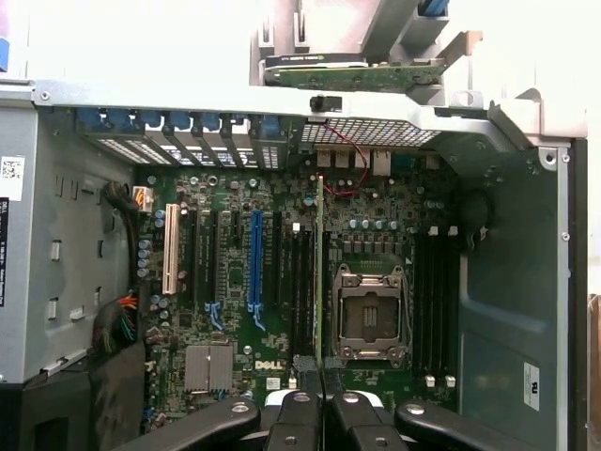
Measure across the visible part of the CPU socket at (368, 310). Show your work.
Real size ≈ 8.3 cm
Opposite edges: (367, 274), (371, 359)
Size in the image = √((371 - 367)² + (359 - 274)²) = 85 px
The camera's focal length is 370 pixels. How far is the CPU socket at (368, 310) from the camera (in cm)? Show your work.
Depth = focal length · real size / size in the image = 370 · 8.3 / 85 = 36.1 cm
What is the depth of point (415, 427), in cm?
8.5
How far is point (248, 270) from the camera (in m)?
0.367
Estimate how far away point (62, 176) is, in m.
0.247
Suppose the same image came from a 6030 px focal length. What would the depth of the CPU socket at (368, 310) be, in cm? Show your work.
Depth = focal length · real size / size in the image = 6030 · 8.3 / 85 = 588.8 cm
